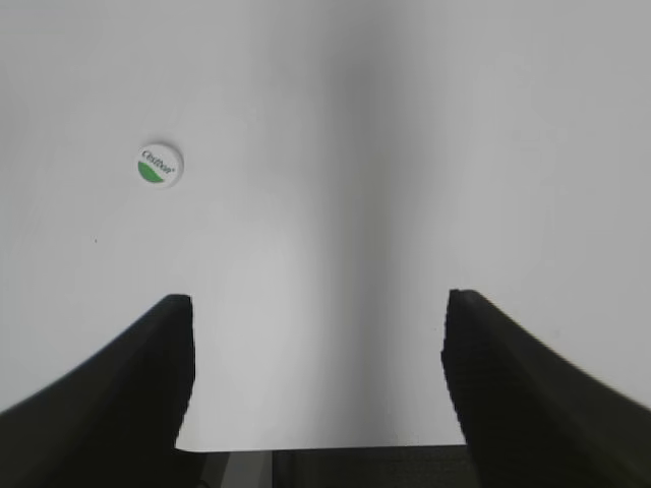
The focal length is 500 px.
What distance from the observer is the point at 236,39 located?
0.341m

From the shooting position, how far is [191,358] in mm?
117

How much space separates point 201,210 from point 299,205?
0.069 metres

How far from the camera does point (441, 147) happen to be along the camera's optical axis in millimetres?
356

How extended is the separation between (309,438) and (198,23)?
1.016 feet

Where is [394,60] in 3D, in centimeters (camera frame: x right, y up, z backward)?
(4.6, 11.4, -34.7)

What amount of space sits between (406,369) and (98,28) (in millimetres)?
323

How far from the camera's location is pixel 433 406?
0.381 meters

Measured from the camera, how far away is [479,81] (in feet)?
1.152

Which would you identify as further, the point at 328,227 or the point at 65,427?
the point at 328,227

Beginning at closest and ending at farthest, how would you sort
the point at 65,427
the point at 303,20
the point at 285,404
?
the point at 65,427 → the point at 303,20 → the point at 285,404

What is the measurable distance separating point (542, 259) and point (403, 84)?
164 mm

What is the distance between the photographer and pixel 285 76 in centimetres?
34.6

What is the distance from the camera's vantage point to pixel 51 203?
0.351 m

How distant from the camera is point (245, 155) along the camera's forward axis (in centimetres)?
35.2

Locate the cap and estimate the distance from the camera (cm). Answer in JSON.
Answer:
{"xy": [159, 166], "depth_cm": 34.9}

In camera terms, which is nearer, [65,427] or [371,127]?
[65,427]

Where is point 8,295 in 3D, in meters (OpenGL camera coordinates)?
(-0.227, -0.050, -0.358)
